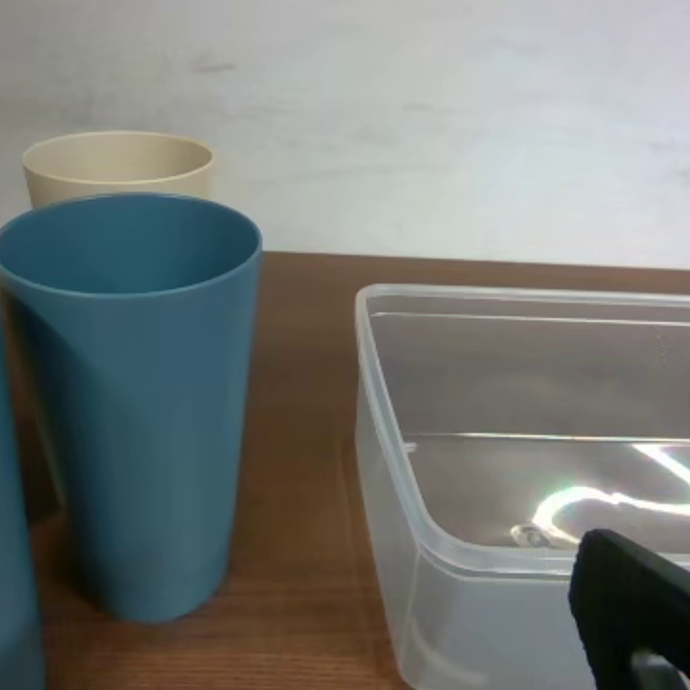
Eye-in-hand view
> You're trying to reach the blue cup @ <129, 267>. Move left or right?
Left.
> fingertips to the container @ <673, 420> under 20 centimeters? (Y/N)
N.
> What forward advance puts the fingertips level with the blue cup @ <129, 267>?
17.6 centimeters.
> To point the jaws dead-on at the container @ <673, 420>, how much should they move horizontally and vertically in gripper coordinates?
24.6 centimeters to the right, 14.0 centimeters down.
